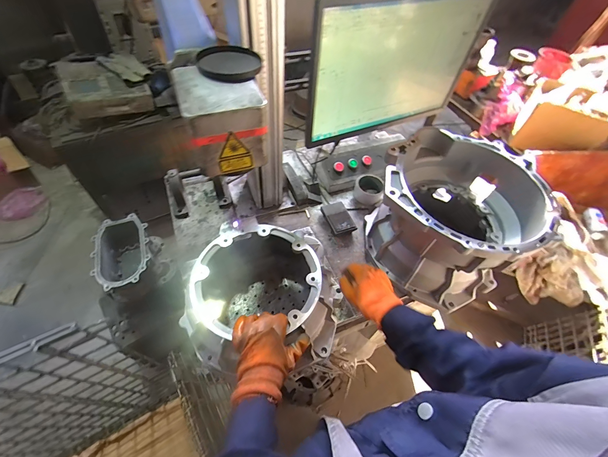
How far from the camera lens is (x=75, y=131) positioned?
4.048 ft

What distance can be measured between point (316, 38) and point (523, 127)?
2278mm

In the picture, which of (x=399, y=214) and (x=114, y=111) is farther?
(x=114, y=111)

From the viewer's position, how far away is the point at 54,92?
1.397m

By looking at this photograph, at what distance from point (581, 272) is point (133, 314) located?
69.90 inches

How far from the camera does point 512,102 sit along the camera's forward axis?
1.996 meters

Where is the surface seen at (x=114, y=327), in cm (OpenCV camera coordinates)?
(-70.6, 36.8, 106.1)

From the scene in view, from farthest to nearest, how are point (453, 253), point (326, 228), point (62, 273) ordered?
point (62, 273), point (326, 228), point (453, 253)

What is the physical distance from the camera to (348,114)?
2.151 feet

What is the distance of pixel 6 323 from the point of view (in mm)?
1362

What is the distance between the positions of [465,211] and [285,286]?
1.820 ft

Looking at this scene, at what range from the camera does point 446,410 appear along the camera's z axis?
9.74 inches

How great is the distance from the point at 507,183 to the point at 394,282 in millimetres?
355

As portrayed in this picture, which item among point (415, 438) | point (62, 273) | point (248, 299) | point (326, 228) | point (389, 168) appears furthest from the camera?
point (62, 273)

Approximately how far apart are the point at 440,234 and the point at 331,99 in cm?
35.3

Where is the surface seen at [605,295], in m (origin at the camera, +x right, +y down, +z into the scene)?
(1.185, 0.264, 1.119)

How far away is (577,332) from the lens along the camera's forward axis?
113.3cm

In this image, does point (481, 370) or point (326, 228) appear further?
point (326, 228)

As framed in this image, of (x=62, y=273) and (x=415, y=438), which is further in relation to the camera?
(x=62, y=273)

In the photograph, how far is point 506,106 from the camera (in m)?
1.986

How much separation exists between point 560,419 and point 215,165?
0.409m

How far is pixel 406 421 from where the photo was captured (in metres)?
0.259

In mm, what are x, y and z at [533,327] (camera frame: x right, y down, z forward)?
(1074, 466, 1336)
